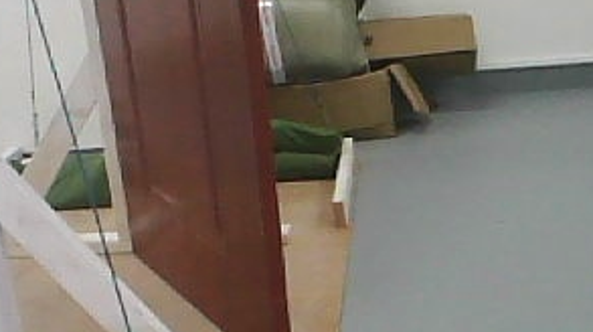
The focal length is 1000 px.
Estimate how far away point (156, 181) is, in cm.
236.0
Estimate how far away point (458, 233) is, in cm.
267.3
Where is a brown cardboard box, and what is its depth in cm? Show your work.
Pixel: (432, 43)
Endpoints: (417, 16), (420, 74)
Size in pixels = sqrt((420 - 417)**2 + (74 - 16)**2) = 58 px
Physical size ~ 22.3 cm
Distance from the camera = focal length * physical size / size in pixels = 1000 * 22.3 / 58 = 384.5 cm
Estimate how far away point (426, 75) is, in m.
3.855
